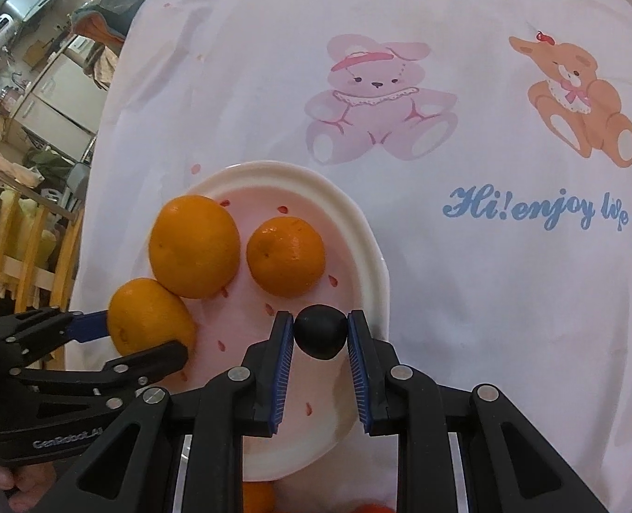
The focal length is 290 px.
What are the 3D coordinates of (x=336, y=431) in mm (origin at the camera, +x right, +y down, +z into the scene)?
(9, 79, 112)

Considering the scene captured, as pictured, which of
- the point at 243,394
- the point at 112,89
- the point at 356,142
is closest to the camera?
the point at 243,394

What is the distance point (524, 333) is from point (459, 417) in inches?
3.00

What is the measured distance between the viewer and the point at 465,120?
0.15 meters

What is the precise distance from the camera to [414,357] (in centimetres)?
12.8

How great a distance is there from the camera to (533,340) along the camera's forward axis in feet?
0.34

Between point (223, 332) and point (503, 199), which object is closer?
point (503, 199)

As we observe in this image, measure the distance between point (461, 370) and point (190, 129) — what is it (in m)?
0.28

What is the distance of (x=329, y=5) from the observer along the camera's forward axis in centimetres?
22.5

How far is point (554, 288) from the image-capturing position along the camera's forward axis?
0.344 feet

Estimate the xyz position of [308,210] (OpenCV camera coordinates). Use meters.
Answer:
(-0.005, -0.026, 0.161)

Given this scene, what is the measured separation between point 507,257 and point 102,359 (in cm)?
30.0

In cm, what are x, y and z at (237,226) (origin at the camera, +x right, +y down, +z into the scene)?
(-5.3, -2.0, 18.6)

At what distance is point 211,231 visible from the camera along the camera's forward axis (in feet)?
0.50

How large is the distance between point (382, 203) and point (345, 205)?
2.4 cm

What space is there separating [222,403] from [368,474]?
107 mm

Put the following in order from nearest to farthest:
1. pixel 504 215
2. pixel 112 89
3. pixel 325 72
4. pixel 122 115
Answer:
pixel 504 215 < pixel 325 72 < pixel 122 115 < pixel 112 89

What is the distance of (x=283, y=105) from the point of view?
0.672 ft

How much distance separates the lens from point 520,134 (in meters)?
0.13

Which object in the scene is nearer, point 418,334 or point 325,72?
point 418,334

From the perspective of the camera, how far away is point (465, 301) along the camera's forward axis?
0.12 m

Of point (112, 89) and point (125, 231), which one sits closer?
point (125, 231)

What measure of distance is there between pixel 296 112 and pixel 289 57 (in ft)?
0.26
